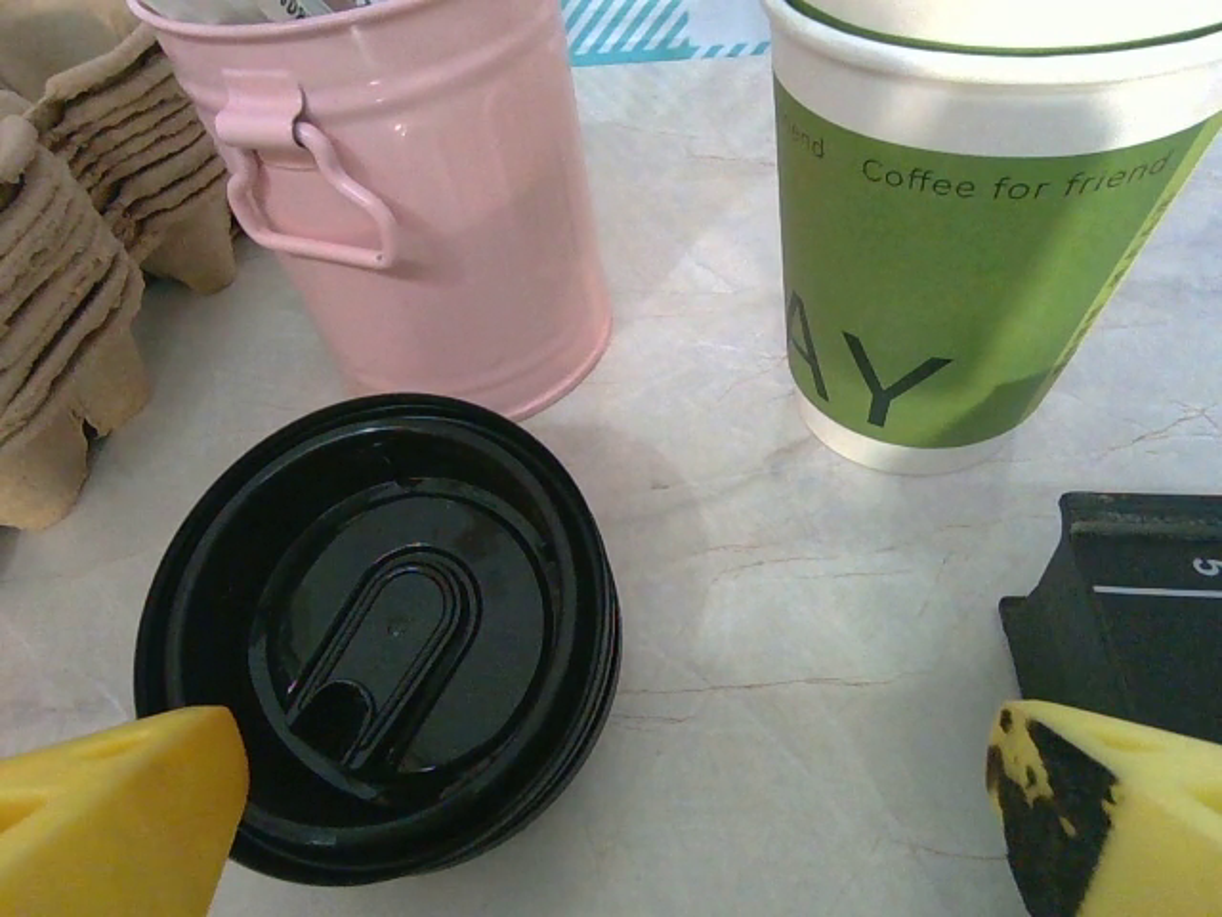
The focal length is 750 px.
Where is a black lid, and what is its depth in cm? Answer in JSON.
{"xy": [388, 591], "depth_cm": 15.8}
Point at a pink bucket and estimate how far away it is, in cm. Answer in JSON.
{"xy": [396, 138], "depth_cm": 15.3}
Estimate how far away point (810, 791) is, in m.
0.15
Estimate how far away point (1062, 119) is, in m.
0.11
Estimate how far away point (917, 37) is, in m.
0.11
